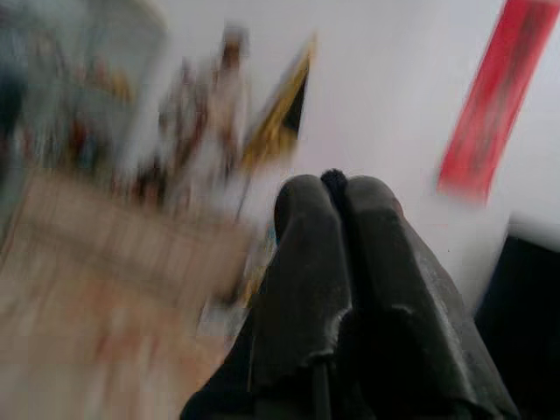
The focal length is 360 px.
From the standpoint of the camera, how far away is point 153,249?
89.8cm

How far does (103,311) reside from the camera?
77.4 centimetres

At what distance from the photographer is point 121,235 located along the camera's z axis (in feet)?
2.979

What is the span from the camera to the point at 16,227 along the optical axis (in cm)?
95.2
